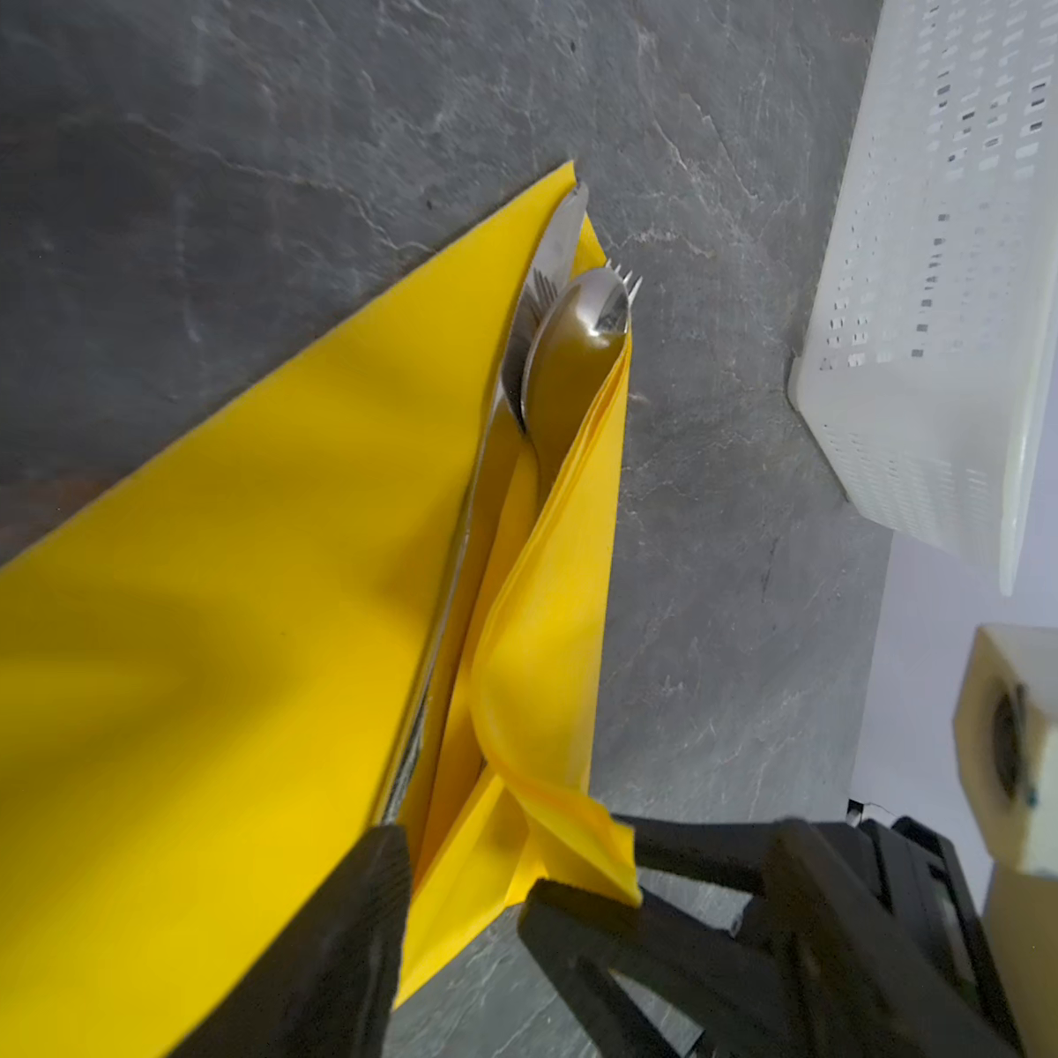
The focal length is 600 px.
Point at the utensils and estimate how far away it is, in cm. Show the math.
Location: (575, 349)
Endpoints: (528, 436), (617, 274)
Span in the image = √((617 − 528)² + (436 − 274)²) = 185 px
Actual span ≈ 4.7 cm
Depth = focal length × actual span ÷ span in the image = 600 × 4.7 ÷ 185 = 15.2 cm
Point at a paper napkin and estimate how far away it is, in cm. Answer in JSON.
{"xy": [131, 686], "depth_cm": 9.9}
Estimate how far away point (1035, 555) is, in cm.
59.8
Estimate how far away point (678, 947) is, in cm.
12.4
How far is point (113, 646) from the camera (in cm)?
9.6
